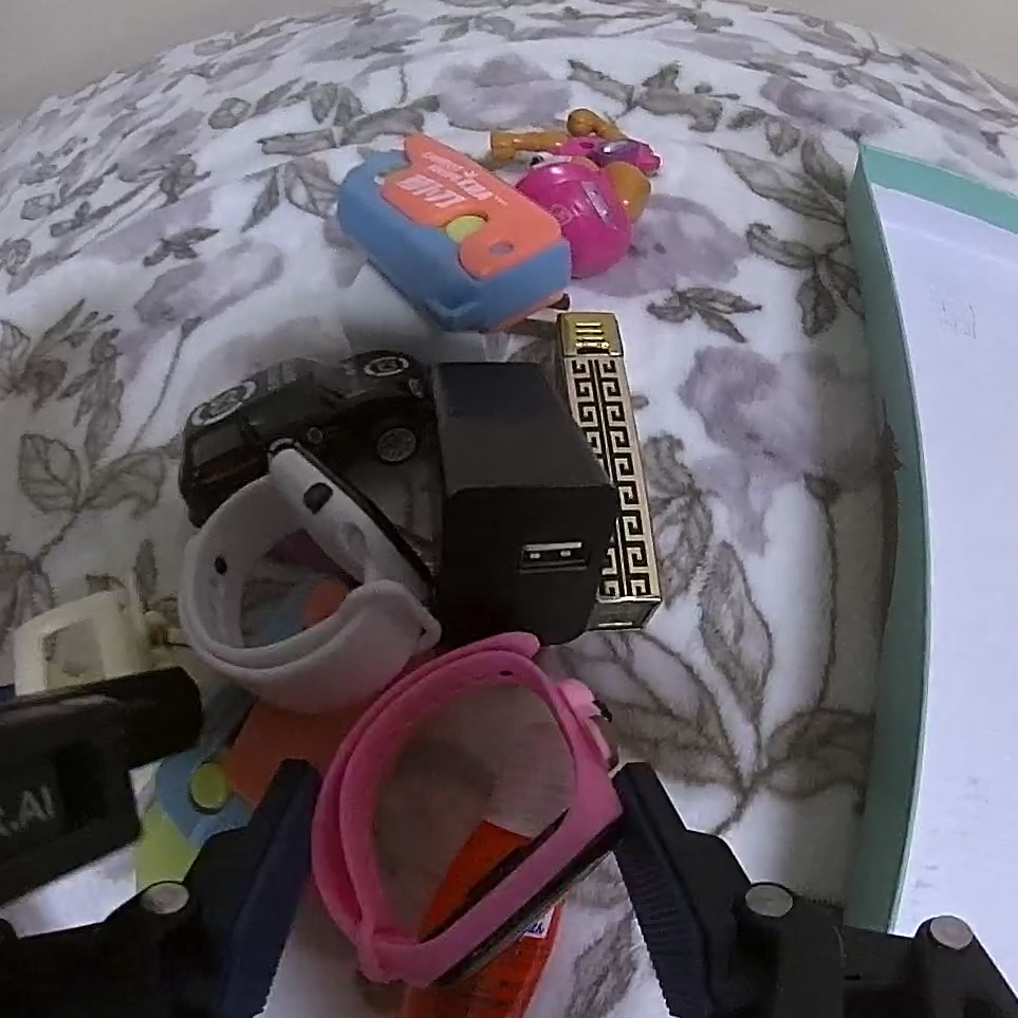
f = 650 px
I'm trying to figure out if the pink watch @ 532,875 or the gold patterned lighter @ 591,346 is closer to the camera. Which? Answer: pink watch
Determine the physical width of the black charger @ 526,494. Give it in cm. Answer: 3.0
what is distance of the black toy car @ 368,403 to the camera
Give it in cm. Answer: 15.3
